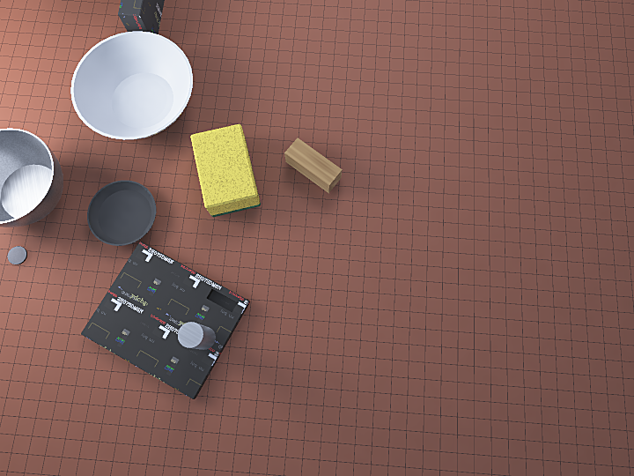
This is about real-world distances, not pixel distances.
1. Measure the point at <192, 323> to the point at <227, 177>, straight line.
approximately 16.4 centimetres
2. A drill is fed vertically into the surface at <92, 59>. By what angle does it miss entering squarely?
approximately 63°
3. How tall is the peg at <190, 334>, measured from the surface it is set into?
approximately 5.9 centimetres
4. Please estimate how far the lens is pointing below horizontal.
approximately 76°
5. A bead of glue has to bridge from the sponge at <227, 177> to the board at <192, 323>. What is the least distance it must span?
approximately 6.3 centimetres
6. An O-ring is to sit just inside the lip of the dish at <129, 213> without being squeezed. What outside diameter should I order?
approximately 7.3 centimetres
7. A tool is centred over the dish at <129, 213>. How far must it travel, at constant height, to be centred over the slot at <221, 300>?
approximately 15.2 centimetres
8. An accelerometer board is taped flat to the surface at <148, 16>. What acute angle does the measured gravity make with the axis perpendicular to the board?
approximately 90°
